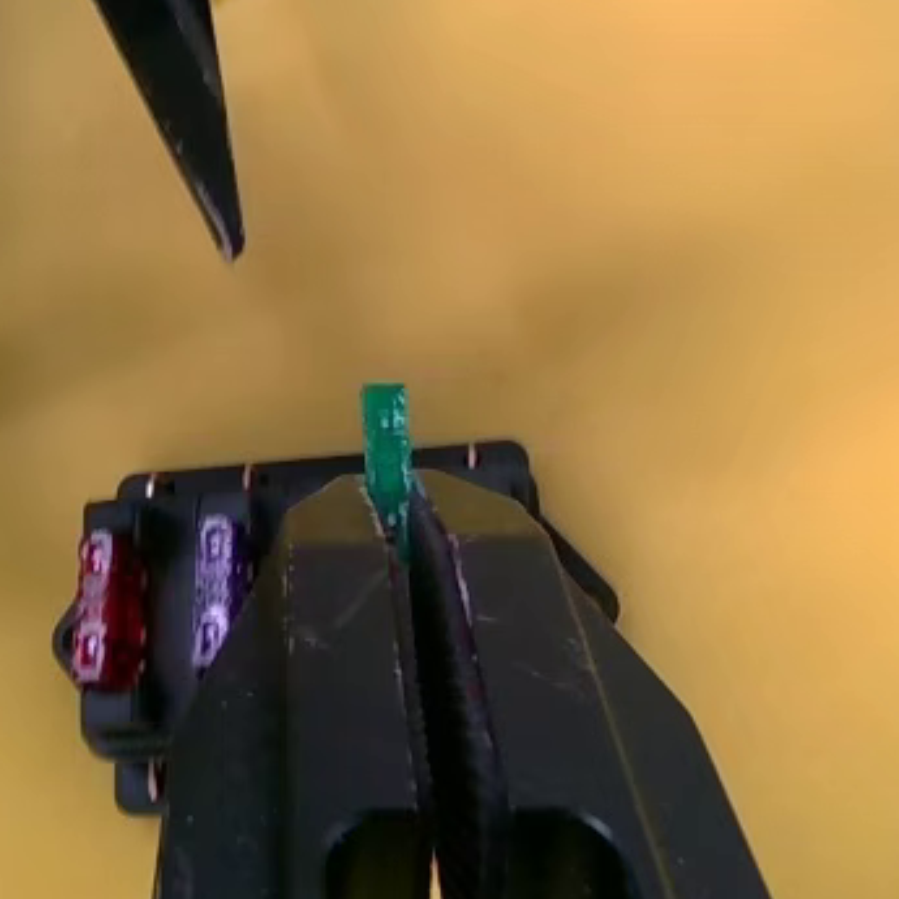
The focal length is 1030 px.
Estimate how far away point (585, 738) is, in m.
0.062
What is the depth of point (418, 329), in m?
0.170
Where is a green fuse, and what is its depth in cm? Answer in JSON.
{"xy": [389, 480], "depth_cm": 9.3}
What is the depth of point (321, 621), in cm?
6.9
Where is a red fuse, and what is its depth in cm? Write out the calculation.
Position in the image: (110, 631)
Opposite edges: (105, 688), (118, 537)
Apparent size = √((118 − 105)² + (688 − 537)²) = 152 px
Actual size ≈ 2.1 cm
Distance from the camera = focal length × actual size / apparent size = 1030 × 2.1 / 152 = 14.2 cm
